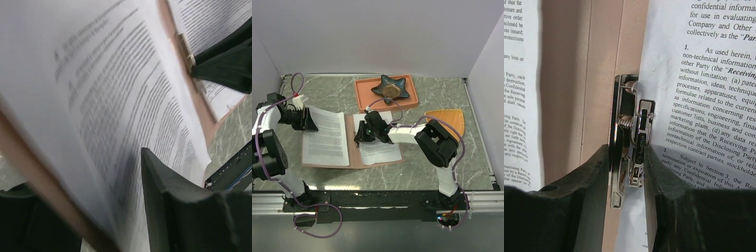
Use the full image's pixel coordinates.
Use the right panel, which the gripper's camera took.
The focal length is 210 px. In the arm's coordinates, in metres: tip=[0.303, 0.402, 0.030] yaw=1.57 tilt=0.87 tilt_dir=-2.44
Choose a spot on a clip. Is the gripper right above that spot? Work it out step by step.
Clip: pixel (630, 131)
Spot straight below the gripper: (626, 150)
Offset right in the image ≈ 0.004 m
Offset up in the image ≈ 0.015 m
Image right, in the arm's axes = (cos(yaw), sin(yaw)) = (cos(1.57), sin(1.57)) = (0.001, 1.000)
Image up, in the arm's axes = (-sin(yaw), cos(yaw)) = (-1.000, 0.001)
Move = offset right · image right + offset up · image up = 0.004 · (0.001, 1.000) + 0.015 · (-1.000, 0.001) = (-0.015, 0.004) m
New position = tip + move = (0.303, 0.402) + (-0.015, 0.004) = (0.288, 0.406) m
Length of the move = √((-0.015)² + 0.004²) = 0.016 m
Lined up (within 0.02 m)? 0.016 < 0.02, so yes
